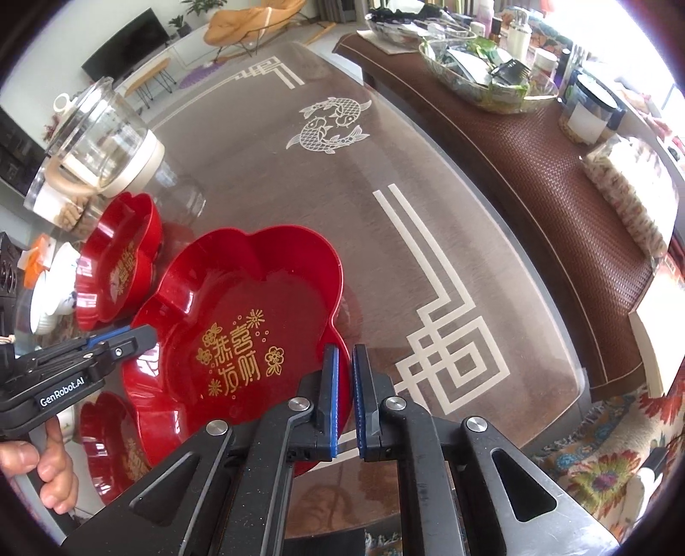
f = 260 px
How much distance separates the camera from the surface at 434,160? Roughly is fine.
22 cm

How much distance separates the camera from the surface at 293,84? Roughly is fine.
30 cm

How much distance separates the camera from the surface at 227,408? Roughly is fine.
15 cm

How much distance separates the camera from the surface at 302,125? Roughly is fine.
26 cm

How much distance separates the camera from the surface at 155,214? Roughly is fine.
22 cm

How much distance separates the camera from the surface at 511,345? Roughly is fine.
16 cm

